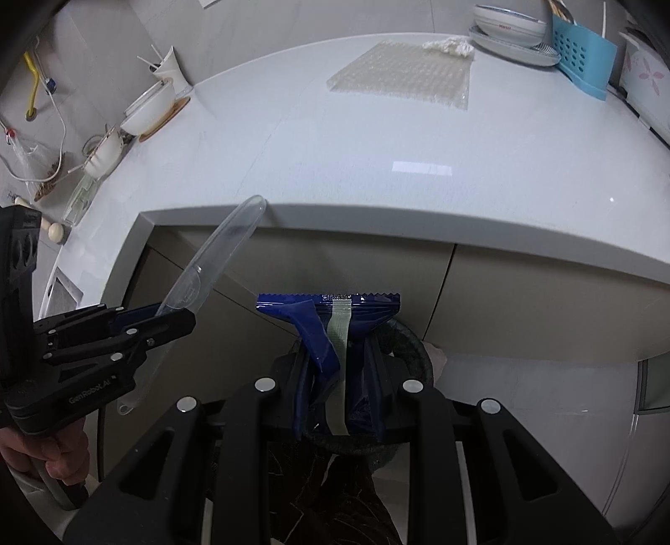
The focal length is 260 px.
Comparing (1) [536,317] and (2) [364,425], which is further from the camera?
(1) [536,317]

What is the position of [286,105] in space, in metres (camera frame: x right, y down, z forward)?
(-0.073, -0.225, 0.288)

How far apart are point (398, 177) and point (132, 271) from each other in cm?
36.9

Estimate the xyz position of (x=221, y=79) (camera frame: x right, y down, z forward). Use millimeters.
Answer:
(-320, -519, 491)

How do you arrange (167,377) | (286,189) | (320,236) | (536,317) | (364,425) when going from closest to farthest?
(364,425) < (286,189) < (320,236) < (536,317) < (167,377)

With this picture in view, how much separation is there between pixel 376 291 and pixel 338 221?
20.9cm

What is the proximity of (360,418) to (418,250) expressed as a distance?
195 millimetres

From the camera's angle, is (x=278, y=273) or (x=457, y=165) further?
(x=278, y=273)

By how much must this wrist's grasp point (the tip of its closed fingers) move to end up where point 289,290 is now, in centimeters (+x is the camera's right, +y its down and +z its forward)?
(-10.7, -0.2, 38.8)

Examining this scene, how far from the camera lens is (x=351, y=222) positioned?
0.206 metres

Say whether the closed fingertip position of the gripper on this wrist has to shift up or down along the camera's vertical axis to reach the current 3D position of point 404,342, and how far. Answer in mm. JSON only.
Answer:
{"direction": "down", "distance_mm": 93}

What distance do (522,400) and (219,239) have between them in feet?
3.427

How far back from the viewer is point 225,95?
0.396 m

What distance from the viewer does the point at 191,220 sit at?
0.271m

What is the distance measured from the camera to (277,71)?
384 mm

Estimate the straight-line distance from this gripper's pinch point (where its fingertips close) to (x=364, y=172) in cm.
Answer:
13.7

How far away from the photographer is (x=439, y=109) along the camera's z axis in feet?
0.712

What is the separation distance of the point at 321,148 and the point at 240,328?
0.505 meters

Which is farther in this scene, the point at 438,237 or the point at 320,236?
the point at 320,236

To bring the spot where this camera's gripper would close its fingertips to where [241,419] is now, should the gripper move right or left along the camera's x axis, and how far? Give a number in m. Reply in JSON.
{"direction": "left", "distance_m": 0.029}

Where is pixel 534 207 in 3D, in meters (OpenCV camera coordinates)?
(0.145, -0.049, 0.149)

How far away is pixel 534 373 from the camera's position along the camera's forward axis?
0.718 metres

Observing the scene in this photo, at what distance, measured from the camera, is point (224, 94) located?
1.325 ft

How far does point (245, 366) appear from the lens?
62.6 centimetres

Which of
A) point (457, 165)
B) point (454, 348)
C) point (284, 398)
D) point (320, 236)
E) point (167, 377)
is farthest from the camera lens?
point (454, 348)

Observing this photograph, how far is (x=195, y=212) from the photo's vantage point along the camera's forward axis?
9.82 inches

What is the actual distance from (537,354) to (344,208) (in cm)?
73.4
